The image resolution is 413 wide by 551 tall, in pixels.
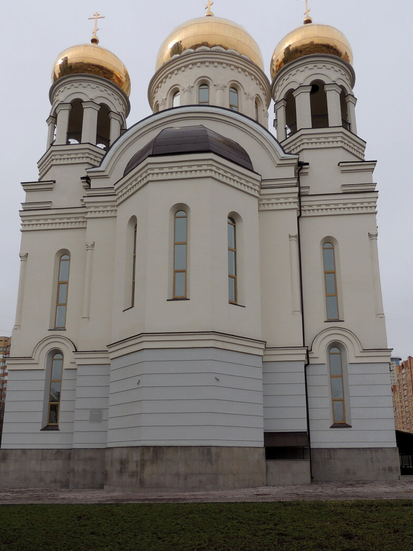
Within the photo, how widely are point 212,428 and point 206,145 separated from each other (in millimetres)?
6516

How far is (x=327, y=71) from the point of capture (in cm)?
1860

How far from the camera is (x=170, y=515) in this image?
7478mm

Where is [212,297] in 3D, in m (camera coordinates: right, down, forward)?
(0.13, 0.48, 12.54)

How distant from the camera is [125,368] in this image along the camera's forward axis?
12.9 metres

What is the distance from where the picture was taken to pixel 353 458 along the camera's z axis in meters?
13.9

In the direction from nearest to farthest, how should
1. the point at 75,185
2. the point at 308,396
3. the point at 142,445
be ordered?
the point at 142,445 → the point at 308,396 → the point at 75,185

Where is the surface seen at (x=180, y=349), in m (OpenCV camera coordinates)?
(-0.55, 1.59, 12.24)

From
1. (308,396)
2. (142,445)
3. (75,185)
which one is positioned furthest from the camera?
(75,185)

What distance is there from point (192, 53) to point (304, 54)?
3.78 m

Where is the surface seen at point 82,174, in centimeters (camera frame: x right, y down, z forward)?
(-386, -315, 1763)

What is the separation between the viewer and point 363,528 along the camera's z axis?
6.49m

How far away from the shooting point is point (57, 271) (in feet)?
53.9

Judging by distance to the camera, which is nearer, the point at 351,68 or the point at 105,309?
the point at 105,309

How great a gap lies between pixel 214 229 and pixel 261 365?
3.35 meters

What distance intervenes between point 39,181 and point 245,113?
707cm

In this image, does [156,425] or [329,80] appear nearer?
[156,425]

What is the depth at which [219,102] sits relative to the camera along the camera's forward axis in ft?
61.0

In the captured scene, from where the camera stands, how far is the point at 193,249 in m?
12.9

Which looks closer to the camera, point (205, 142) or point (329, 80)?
point (205, 142)

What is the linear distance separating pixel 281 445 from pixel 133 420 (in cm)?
364

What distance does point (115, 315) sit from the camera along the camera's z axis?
45.2 feet

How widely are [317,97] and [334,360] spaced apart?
9.87 m
